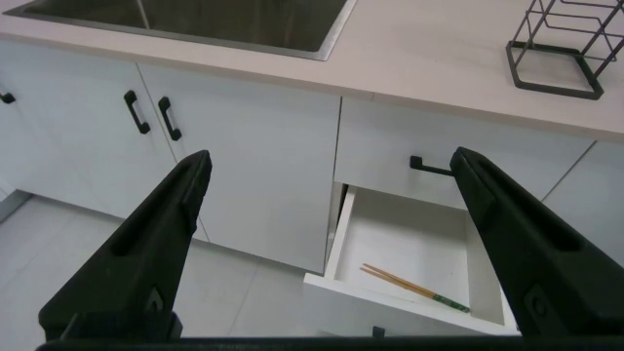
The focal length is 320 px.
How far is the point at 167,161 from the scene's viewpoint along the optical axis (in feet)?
2.504

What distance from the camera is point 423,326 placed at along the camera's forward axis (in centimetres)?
52.7

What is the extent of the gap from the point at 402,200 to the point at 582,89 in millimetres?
440

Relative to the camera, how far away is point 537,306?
0.082 m

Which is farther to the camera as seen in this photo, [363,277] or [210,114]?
[363,277]

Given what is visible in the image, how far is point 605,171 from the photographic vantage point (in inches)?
19.30

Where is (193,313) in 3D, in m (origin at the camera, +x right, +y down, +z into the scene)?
(-0.363, 0.409, 0.981)

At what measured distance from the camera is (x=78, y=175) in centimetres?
93.1

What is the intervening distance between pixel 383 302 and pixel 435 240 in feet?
1.070

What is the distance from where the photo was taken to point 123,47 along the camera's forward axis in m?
0.564

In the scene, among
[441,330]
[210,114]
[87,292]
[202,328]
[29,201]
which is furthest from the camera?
[29,201]

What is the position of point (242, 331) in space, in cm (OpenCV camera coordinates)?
(-20.7, 44.9, 95.3)

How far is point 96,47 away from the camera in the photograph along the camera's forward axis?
0.565 meters

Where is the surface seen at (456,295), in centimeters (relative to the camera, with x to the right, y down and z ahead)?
(31.6, 24.9, 69.0)

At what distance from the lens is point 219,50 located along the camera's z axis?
1.839 ft

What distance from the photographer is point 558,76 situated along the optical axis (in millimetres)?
521

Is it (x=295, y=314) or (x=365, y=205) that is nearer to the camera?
(x=365, y=205)

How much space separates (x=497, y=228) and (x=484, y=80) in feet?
1.649

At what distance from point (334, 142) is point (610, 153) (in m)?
0.418

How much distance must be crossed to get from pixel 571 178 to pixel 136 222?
0.638 metres

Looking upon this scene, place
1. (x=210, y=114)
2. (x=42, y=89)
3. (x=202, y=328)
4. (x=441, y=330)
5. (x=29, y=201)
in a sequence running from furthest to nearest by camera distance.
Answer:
1. (x=29, y=201)
2. (x=202, y=328)
3. (x=42, y=89)
4. (x=210, y=114)
5. (x=441, y=330)

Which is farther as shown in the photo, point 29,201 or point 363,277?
point 29,201

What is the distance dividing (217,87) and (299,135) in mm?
169
